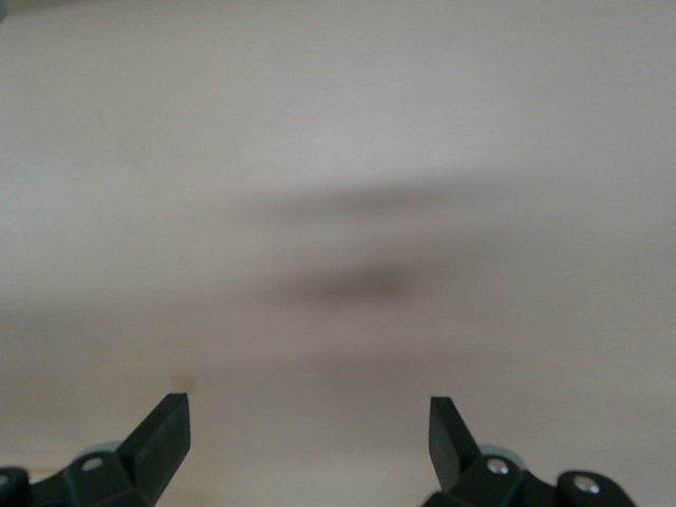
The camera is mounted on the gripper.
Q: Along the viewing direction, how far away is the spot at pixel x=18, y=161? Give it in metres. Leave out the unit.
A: 0.446
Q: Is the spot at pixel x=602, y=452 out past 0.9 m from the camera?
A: Nope
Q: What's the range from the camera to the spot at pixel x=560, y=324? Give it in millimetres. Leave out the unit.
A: 429
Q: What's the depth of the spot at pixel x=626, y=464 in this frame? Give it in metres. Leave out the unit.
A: 0.453
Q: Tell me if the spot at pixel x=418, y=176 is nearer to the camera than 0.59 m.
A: Yep
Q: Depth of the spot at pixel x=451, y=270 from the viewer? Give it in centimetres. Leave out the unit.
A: 42.8
